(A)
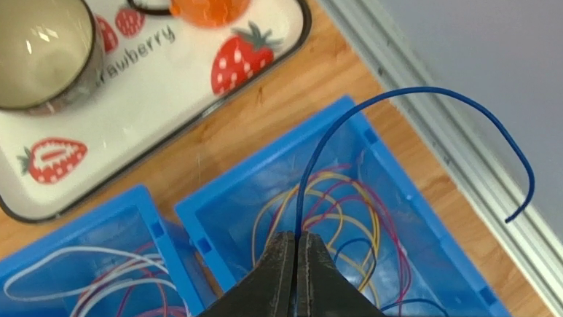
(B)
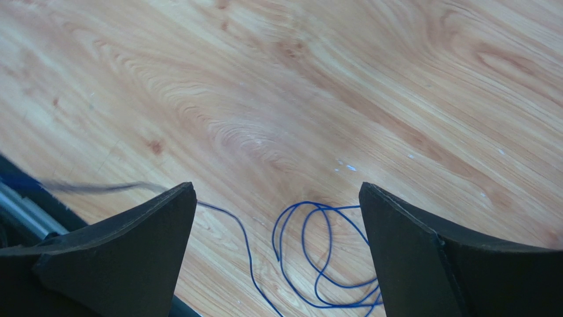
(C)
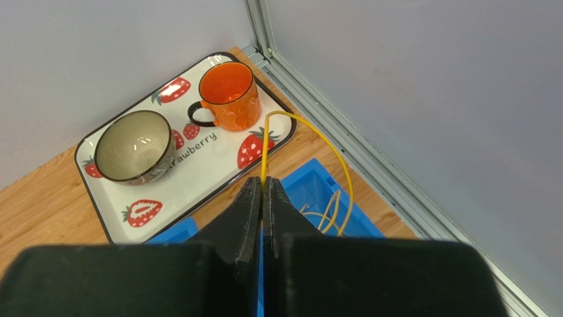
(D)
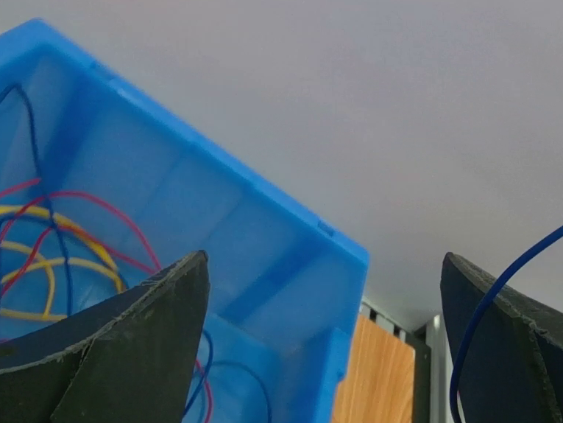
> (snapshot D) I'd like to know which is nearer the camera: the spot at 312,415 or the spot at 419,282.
The spot at 312,415.
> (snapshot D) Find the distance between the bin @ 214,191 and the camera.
About 262mm.
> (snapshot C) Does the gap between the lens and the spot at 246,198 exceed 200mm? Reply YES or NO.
NO.
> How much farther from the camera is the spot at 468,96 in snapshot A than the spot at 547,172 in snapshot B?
228mm.
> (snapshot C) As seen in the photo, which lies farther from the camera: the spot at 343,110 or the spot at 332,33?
The spot at 343,110.
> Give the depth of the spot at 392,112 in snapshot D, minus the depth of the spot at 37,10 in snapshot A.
-95mm.
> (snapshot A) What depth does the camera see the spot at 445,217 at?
About 430mm.
